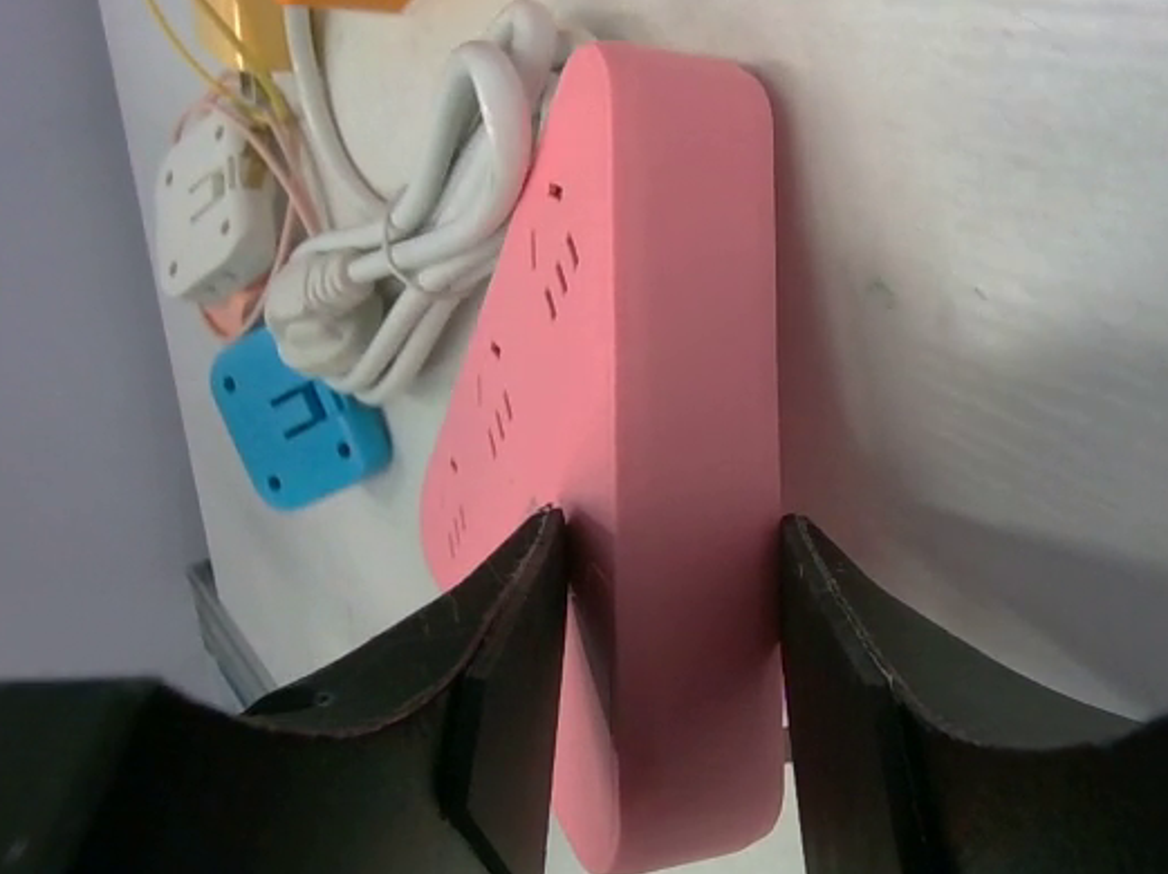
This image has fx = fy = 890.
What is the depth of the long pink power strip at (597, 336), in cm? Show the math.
Actual size ≈ 12.7 cm
Opposite edges: (593, 46), (606, 872)
Apparent size = sqrt((606 - 593)^2 + (872 - 46)^2) = 826 px
Depth = focal length * actual size / apparent size = 890 * 12.7 / 826 = 13.7 cm
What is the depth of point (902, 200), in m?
0.140
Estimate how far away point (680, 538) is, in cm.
13.1
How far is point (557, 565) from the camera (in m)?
0.129
